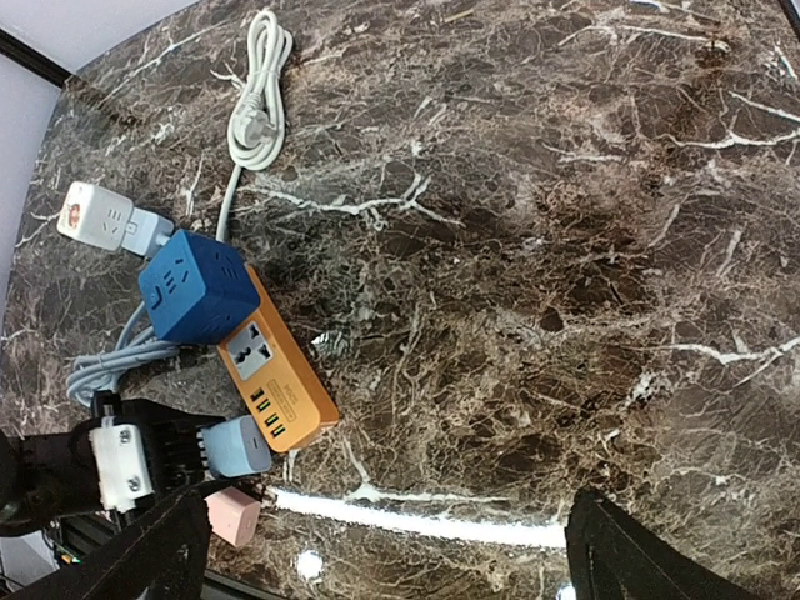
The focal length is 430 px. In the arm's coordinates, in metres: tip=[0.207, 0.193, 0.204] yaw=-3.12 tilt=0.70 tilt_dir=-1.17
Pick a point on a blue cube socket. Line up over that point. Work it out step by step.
Blue cube socket: at (198, 290)
Where the gripper would land: (477, 430)
Offset right in the picture ~ -0.161 m
Offset up in the picture ~ 0.088 m
Picture right, in the arm's axes = (cos(yaw), sin(yaw)) = (cos(-3.12), sin(-3.12)) = (-1.000, -0.022)
Picture up, in the arm's axes = (-sin(yaw), cos(yaw)) = (0.022, -1.000)
Move = offset right * picture right + offset up * picture up = -0.161 * (-1.000, -0.022) + 0.088 * (0.022, -1.000) = (0.163, -0.084) m
Target = tip + move = (0.207, 0.193) + (0.163, -0.084) = (0.370, 0.109) m
Distance to move = sqrt(0.163**2 + (-0.084)**2) = 0.183 m
Lined up before moving (within 0.02 m)? 0.183 >= 0.02, so no
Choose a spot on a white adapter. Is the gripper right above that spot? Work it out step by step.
White adapter: at (98, 218)
Where the gripper would land: (477, 430)
Offset right in the picture ~ -0.338 m
Offset up in the picture ~ 0.180 m
Picture right, in the arm's axes = (cos(yaw), sin(yaw)) = (cos(-3.12), sin(-3.12)) = (-1.000, -0.022)
Picture up, in the arm's axes = (-sin(yaw), cos(yaw)) = (0.022, -1.000)
Move = offset right * picture right + offset up * picture up = -0.338 * (-1.000, -0.022) + 0.180 * (0.022, -1.000) = (0.342, -0.173) m
Target = tip + move = (0.207, 0.193) + (0.342, -0.173) = (0.549, 0.020) m
Distance to move = sqrt(0.342**2 + (-0.173)**2) = 0.383 m
Lined up (within 0.02 m)? 0.383 >= 0.02, so no
